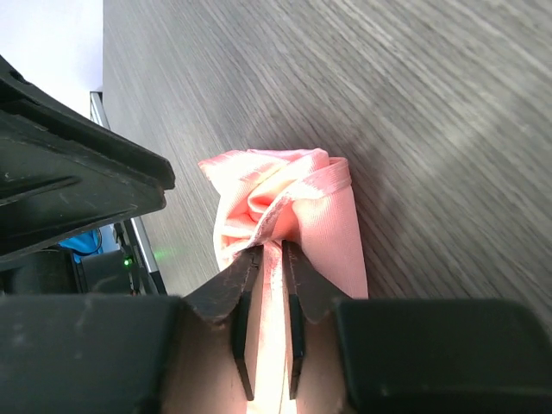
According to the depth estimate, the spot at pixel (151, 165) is 16.2 cm from the camera.
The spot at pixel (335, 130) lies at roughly 12.6 cm from the camera.
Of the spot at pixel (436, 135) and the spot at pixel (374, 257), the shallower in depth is the spot at pixel (436, 135).
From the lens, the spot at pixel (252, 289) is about 9.2 cm away.
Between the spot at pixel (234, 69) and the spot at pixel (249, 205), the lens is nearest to the spot at pixel (249, 205).
